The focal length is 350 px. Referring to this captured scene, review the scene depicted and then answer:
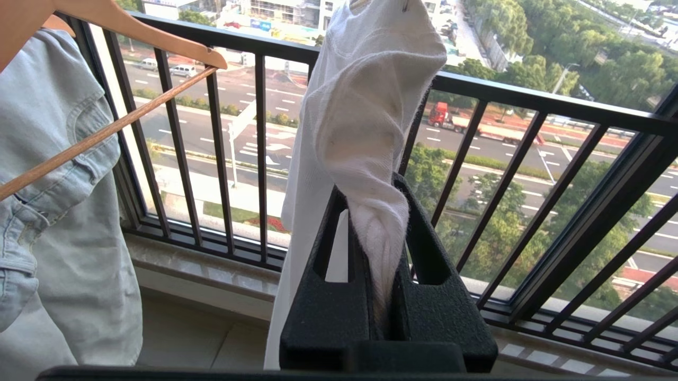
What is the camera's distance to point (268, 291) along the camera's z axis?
3.744 ft

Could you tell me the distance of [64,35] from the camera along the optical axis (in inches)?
19.54

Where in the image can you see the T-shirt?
[365,110]

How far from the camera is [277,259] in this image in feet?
3.912
